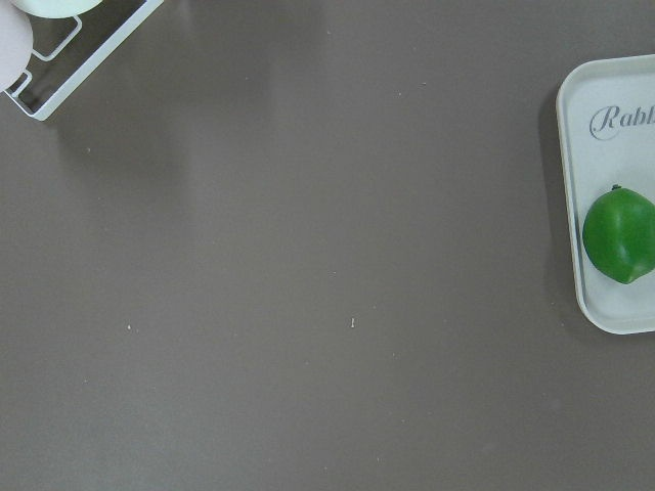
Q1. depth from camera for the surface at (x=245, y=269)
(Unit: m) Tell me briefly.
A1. Maybe 0.397 meters.

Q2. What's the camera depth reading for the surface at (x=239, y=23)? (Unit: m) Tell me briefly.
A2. The depth is 0.398 meters.

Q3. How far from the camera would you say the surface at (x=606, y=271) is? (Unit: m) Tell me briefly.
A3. About 0.364 meters from the camera.

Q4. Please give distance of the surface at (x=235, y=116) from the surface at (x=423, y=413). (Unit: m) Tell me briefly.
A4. Estimated: 0.292 meters.

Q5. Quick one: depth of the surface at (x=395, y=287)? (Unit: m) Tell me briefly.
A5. Close to 0.395 meters.

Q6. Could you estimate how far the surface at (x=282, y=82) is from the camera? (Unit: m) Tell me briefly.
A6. Roughly 0.397 meters from the viewpoint.

